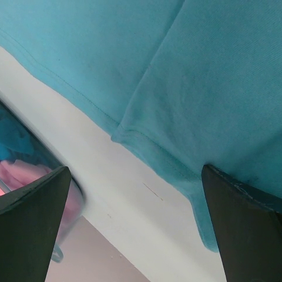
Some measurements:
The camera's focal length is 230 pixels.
(1) Would the hand remain short of the turquoise t-shirt @ (212, 88) following a 1 inch forward move along its axis? (yes/no)
Solution: no
(2) Should the hand be moved left or right to match up with the turquoise t-shirt @ (212, 88)?
Solution: right
